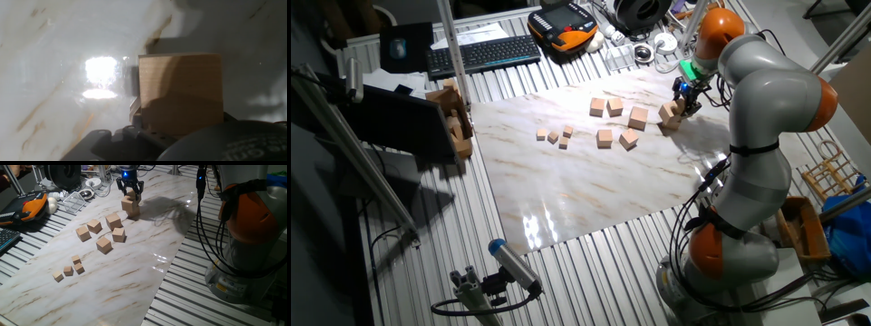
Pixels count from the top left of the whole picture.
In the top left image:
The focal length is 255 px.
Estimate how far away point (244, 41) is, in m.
0.30
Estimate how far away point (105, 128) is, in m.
0.31
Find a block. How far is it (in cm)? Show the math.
Position in the image: (179, 93)
Opposite edges: (140, 96), (221, 93)
Size in the image = sqrt((221 - 140)^2 + (96 - 93)^2) = 81 px
Physical size ≈ 6.0 cm
Depth = focal length * physical size / size in the image = 255 * 6.0 / 81 = 18.9 cm
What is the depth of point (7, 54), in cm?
30.2
